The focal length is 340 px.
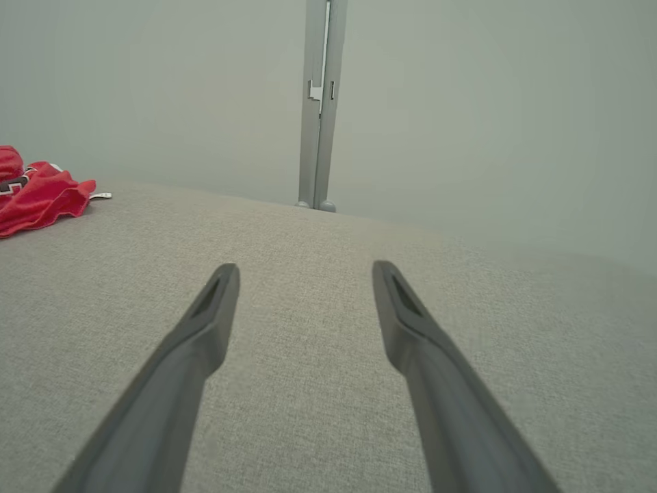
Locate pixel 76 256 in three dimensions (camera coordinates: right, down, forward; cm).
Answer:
(-25.0, 1.0, 31.0)

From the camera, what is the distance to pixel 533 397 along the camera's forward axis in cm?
23.7

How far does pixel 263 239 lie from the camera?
0.373 meters

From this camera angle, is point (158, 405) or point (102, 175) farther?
point (102, 175)

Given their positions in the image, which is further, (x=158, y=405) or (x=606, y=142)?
(x=606, y=142)

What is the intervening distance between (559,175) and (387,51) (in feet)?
1.342

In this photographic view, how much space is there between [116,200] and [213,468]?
15.03 inches

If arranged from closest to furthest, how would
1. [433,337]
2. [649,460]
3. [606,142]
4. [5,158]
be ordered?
1. [433,337]
2. [649,460]
3. [5,158]
4. [606,142]

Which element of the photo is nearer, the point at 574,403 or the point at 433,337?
the point at 433,337

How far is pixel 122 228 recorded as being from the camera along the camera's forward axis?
361 millimetres

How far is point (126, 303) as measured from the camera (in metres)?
0.264

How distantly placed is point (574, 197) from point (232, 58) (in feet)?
2.406

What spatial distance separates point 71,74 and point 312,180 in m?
0.605

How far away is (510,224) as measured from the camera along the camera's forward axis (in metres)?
0.759

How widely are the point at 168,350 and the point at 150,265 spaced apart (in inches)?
10.81

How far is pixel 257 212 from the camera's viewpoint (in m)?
0.437

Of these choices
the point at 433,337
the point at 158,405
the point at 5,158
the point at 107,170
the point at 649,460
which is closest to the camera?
the point at 158,405

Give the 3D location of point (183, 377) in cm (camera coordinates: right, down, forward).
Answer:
(-2.9, 2.7, 6.6)

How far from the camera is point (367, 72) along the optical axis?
0.649 metres

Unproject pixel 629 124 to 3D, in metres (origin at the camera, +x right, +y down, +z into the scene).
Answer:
(0.533, -0.216, 0.633)

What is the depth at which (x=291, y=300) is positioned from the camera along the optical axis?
288 mm

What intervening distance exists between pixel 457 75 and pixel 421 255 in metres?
0.428

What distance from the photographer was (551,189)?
2.329 feet
